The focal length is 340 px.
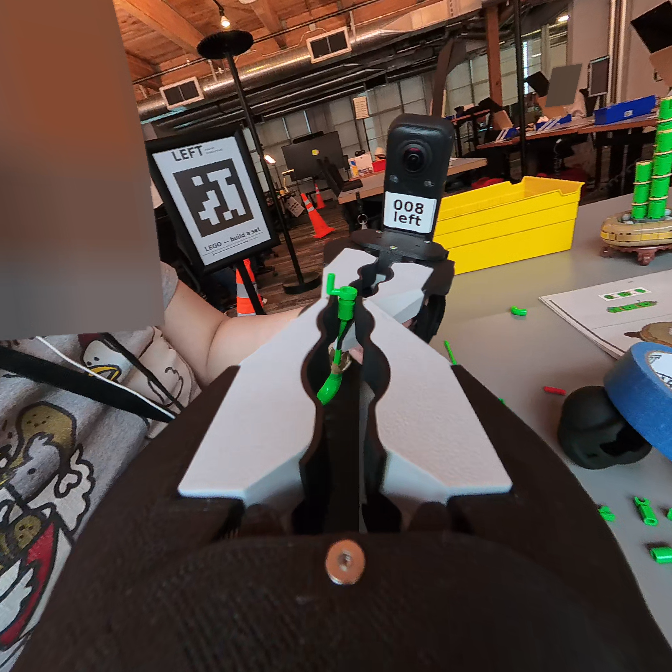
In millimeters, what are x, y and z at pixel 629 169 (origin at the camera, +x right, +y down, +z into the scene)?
(2192, -1241, 2358)

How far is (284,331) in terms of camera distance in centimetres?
11.1

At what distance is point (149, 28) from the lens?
4741mm

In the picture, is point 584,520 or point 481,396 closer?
point 584,520

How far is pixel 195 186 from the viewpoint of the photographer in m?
0.810

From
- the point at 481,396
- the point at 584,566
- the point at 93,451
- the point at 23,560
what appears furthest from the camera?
the point at 93,451

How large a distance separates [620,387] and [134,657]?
0.783 feet

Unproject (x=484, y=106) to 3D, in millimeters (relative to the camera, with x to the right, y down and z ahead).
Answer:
(2079, -3191, 4473)

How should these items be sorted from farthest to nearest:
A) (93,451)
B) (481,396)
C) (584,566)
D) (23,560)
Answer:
(93,451) > (23,560) > (481,396) > (584,566)

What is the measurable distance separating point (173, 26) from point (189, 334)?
609.2 centimetres

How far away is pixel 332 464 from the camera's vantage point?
25.0cm

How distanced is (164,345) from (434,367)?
350 mm

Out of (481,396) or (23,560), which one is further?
(23,560)

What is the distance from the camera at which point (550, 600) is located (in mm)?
46

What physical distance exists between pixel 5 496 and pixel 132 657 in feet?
0.748

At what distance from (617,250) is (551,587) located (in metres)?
0.573

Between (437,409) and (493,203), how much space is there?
0.733 metres

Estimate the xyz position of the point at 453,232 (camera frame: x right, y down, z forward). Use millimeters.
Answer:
(190, -167, 525)

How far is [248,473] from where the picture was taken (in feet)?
0.225

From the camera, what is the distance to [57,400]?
245 millimetres

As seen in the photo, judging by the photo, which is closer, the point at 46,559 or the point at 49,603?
the point at 49,603

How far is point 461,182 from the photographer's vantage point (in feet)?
5.827

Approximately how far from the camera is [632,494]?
191 mm
